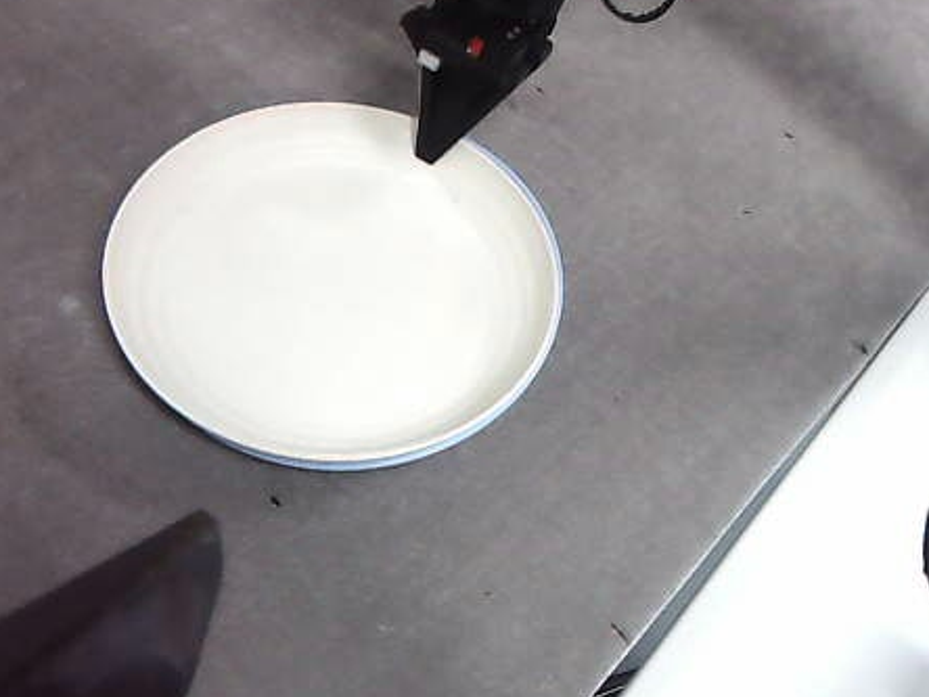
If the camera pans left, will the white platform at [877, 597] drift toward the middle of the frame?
No

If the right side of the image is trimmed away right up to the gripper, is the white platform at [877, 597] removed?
Yes

